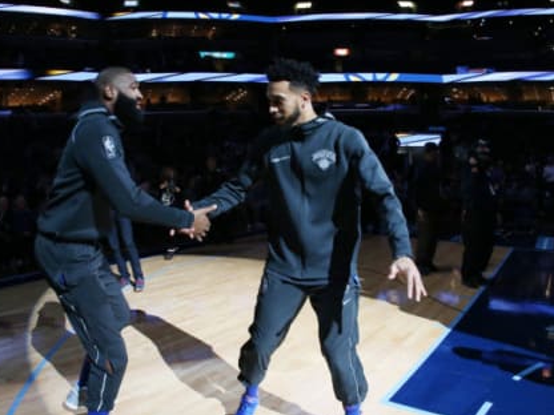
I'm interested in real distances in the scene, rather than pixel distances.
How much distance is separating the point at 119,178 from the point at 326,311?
1.21 meters

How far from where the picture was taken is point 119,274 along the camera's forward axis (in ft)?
23.7

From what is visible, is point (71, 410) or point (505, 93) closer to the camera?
point (71, 410)

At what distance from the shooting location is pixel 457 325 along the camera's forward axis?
5346 millimetres

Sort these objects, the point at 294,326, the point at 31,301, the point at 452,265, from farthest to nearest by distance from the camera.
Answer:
the point at 452,265 > the point at 31,301 > the point at 294,326

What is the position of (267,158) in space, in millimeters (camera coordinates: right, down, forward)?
(-50, -253, 3020)

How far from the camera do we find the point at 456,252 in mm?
8687

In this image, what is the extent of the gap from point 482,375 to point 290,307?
1995 mm

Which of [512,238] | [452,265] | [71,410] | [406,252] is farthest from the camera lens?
[512,238]

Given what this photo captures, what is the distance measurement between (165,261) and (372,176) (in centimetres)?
596

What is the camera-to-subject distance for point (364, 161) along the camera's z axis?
2.78 metres

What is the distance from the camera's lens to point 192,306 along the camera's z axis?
19.4ft

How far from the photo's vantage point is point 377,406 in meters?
3.66

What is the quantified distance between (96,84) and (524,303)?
494cm

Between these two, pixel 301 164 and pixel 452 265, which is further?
pixel 452 265

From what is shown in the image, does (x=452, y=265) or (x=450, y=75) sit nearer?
(x=452, y=265)

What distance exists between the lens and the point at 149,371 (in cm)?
427

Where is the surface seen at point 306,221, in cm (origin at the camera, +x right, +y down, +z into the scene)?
(15, 7, 291)

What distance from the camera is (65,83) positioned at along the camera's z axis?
27.1 metres

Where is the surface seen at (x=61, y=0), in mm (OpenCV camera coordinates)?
(-9203, -8880, 25073)

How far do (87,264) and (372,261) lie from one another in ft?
18.7

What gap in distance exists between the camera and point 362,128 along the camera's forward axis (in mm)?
28253

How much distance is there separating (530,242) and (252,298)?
5.43m
